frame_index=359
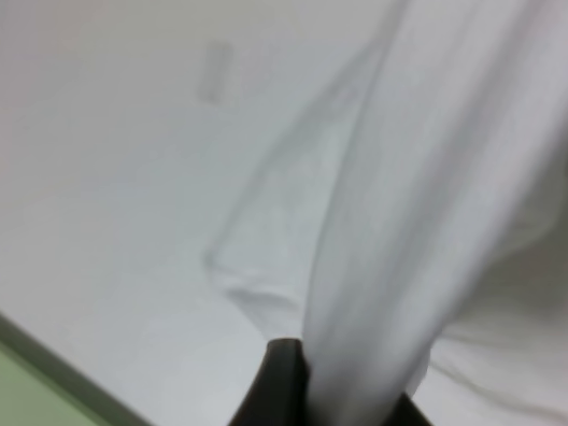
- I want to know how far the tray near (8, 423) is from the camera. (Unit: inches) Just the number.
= 13.9
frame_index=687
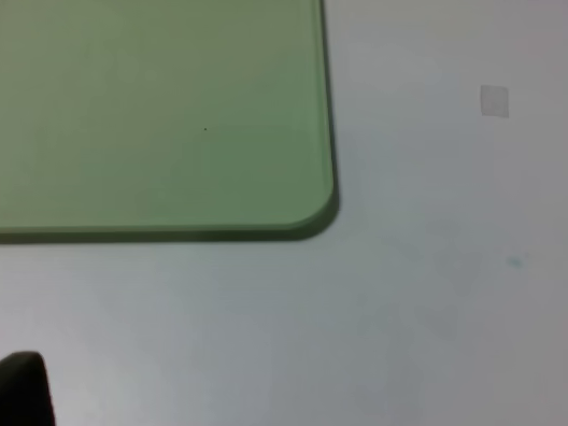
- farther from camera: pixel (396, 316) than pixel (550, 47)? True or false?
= False
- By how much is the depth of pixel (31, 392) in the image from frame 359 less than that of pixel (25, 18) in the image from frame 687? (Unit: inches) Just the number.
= 6.7
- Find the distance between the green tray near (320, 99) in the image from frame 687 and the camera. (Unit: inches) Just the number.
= 18.9
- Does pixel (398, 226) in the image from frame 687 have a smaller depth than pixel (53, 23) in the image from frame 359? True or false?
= False
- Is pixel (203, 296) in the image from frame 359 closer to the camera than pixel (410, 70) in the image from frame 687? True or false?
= True
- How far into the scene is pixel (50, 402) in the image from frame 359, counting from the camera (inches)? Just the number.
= 13.6
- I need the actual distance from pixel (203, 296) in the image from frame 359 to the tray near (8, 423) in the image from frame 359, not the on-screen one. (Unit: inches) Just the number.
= 5.2
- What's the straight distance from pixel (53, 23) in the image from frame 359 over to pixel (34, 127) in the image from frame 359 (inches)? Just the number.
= 2.3
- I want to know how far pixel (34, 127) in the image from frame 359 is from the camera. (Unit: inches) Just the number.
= 14.2
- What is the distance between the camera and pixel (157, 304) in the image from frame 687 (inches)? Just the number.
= 15.4
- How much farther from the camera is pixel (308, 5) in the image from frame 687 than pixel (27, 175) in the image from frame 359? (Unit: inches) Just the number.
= 6.8
